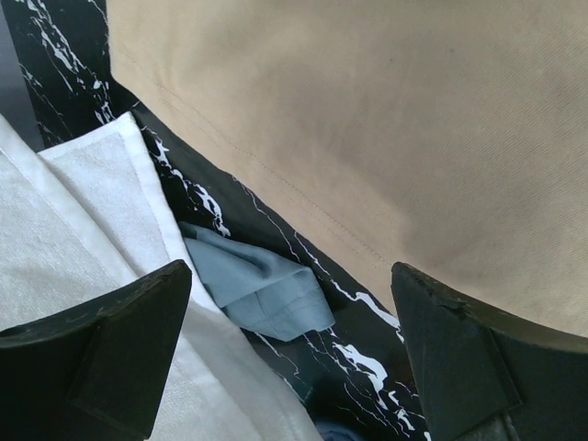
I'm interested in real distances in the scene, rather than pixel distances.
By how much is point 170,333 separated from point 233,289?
0.396 feet

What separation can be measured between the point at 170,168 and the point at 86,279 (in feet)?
0.321

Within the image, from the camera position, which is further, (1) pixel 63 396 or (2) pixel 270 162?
(2) pixel 270 162

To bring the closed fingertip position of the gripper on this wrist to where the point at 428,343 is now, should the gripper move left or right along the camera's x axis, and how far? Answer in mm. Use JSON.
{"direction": "right", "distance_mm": 43}

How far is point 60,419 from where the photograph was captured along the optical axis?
6.9cm

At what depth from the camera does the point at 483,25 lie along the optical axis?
0.332 ft

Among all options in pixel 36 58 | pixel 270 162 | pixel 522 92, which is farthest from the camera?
pixel 36 58

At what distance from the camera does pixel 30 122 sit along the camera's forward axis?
394mm

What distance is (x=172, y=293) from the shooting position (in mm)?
128

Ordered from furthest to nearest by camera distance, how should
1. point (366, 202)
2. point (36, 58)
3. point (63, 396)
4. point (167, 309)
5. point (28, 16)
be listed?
point (36, 58) > point (28, 16) > point (366, 202) > point (167, 309) > point (63, 396)

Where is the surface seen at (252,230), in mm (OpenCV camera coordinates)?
(-28, 4, 233)

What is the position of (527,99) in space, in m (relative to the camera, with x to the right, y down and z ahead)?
(0.068, -0.036, 0.103)

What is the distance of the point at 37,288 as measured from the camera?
0.777 feet

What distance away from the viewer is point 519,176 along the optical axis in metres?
0.115

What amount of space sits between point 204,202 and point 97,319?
175mm

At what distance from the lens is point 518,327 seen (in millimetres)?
80

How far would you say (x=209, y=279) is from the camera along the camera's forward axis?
26.1 cm

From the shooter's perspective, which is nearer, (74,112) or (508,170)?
(508,170)

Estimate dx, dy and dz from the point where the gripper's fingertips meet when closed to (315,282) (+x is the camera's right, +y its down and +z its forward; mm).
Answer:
(14, 15, 63)

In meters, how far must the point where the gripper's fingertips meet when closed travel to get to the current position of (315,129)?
0.063

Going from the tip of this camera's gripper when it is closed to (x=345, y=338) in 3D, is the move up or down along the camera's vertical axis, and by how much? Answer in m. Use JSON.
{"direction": "down", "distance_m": 0.054}

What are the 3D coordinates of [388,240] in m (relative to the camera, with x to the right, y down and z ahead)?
(0.042, 0.007, 0.163)

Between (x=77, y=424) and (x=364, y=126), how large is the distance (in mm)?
128

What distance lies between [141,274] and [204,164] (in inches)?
3.93

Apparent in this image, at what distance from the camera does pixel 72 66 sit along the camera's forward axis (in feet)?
0.908

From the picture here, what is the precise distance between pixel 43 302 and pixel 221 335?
12.4 cm

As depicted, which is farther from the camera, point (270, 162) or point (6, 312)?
point (6, 312)
